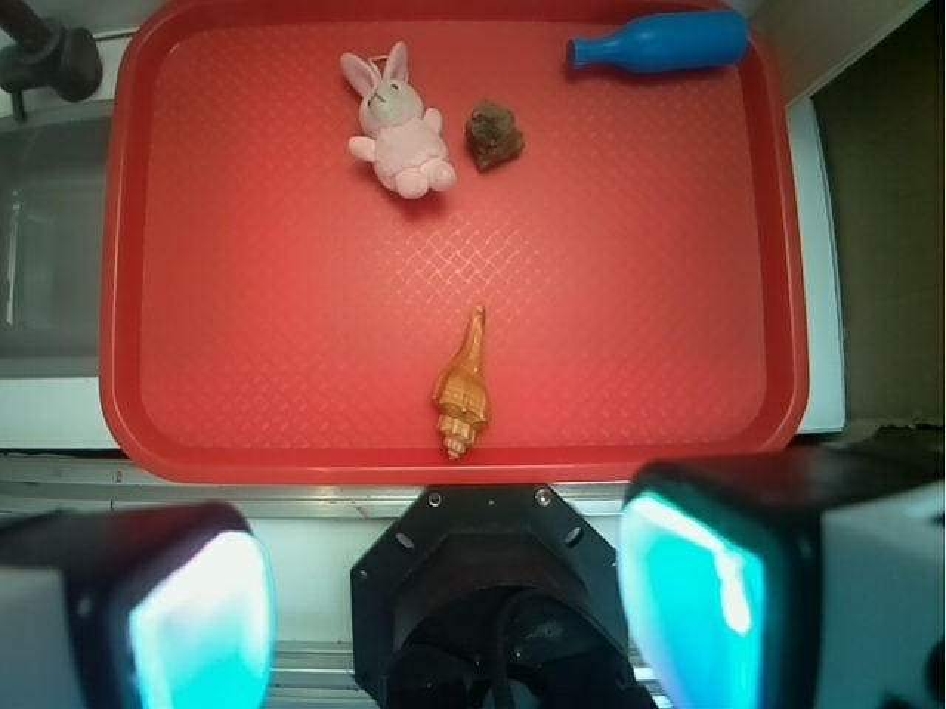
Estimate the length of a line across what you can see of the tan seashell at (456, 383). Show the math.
Real span: about 2.6 cm
Opposite edges: (437, 385), (484, 382)
Span in the image = sqrt((484 - 437)^2 + (385 - 382)^2) = 47 px
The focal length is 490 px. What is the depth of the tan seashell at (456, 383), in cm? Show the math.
Distance = focal length * real span / span in the image = 490 * 2.6 / 47 = 27.1 cm
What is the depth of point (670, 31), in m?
0.276
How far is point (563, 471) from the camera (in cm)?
27.5
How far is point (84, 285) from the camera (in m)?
0.294
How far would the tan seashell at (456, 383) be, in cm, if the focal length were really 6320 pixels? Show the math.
Distance = focal length * real span / span in the image = 6320 * 2.6 / 47 = 349.6 cm
